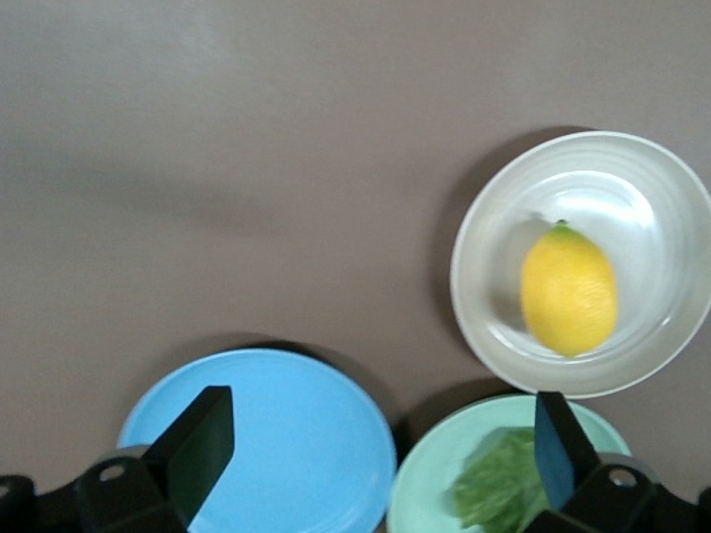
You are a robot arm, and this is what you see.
[request] Along the gripper's forward direction, how far do the fingertips have left to the lemon?
a. 164 mm
b. 86 mm
[reply] a.
[request] Along the gripper's forward direction, how far do the fingertips have left to the blue plate located at [311, 467]?
a. 1695 mm
b. 854 mm
c. 431 mm
d. 217 mm
[reply] d.
[request] Where does the blue plate located at [311, 467] sit laterally compared with the fingertips?
a. 71 mm to the left
b. 71 mm to the right
[reply] a.
[request] Is the lemon left or right of the gripper, and by how much?
a. 106 mm to the left
b. 106 mm to the right
[reply] b.
